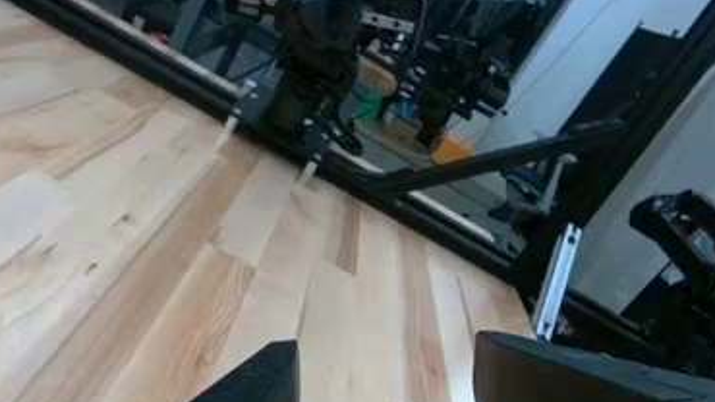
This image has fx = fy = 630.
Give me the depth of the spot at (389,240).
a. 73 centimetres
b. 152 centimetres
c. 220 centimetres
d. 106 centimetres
a.
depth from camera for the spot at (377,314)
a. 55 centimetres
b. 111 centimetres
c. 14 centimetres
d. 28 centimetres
a.
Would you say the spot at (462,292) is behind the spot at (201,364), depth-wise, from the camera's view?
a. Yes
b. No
a.
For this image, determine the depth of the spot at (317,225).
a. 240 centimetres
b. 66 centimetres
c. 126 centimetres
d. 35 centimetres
b.
